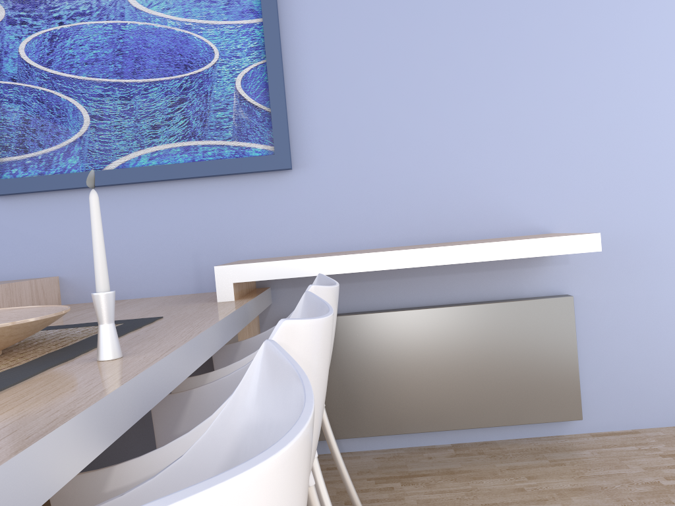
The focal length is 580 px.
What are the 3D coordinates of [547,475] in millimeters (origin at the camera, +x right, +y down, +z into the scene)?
(741, 785, 2063)

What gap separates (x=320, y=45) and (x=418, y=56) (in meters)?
0.40

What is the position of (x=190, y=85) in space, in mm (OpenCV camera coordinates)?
(-591, -673, 2347)

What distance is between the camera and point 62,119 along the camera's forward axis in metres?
2.36

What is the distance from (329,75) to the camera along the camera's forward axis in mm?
2403

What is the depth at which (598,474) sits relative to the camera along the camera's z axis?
2037 millimetres

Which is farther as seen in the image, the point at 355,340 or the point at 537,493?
the point at 355,340

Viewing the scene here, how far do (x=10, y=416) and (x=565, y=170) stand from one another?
7.25 ft

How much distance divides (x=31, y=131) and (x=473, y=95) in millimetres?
1801

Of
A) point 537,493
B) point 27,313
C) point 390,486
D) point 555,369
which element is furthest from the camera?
point 555,369

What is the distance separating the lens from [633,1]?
237cm

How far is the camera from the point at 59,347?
125cm

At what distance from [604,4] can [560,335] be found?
135 centimetres

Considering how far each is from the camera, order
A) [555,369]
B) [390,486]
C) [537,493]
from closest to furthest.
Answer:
[537,493] → [390,486] → [555,369]

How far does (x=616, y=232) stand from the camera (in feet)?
7.87

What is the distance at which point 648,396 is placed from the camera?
242cm

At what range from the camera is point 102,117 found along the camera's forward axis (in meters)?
2.36

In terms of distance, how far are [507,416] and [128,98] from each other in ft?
6.54

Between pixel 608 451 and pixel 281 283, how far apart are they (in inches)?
56.0

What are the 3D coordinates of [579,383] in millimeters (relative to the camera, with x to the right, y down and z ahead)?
(970, 524, 2341)

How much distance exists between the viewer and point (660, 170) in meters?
2.39

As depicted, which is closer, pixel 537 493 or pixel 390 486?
pixel 537 493

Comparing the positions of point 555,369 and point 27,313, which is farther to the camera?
point 555,369
